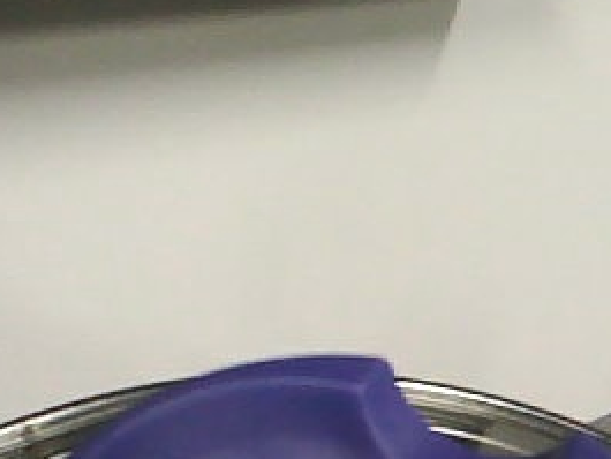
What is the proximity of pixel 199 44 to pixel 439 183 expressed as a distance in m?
0.150

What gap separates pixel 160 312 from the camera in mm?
478

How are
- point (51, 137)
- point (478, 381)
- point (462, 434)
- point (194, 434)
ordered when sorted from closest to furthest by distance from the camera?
point (194, 434) → point (462, 434) → point (51, 137) → point (478, 381)

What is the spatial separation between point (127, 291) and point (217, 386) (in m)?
0.369

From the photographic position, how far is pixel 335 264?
52.4 cm

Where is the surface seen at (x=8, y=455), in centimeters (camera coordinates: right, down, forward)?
(-3.8, 2.9, 14.9)

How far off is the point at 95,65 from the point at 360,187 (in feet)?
0.467

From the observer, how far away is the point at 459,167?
0.549 m

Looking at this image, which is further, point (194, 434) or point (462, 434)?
point (462, 434)

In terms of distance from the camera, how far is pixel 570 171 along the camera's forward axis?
595 millimetres

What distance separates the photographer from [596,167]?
23.81 inches

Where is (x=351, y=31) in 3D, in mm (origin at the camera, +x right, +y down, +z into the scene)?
(20, -86, 490)

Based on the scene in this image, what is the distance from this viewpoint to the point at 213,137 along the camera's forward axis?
468 mm

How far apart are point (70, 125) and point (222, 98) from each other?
6.5 centimetres

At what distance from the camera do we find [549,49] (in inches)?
22.02

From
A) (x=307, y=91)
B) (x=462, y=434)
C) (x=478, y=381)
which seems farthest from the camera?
(x=478, y=381)

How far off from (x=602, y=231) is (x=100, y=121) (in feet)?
1.017

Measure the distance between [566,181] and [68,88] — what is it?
28.3 centimetres

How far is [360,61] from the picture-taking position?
1.632 ft

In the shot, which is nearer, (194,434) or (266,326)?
(194,434)

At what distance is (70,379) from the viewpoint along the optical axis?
46.4 centimetres

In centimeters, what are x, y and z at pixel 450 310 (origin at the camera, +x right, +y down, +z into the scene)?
(7.4, 4.1, 57.5)

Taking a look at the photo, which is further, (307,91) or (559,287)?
(559,287)
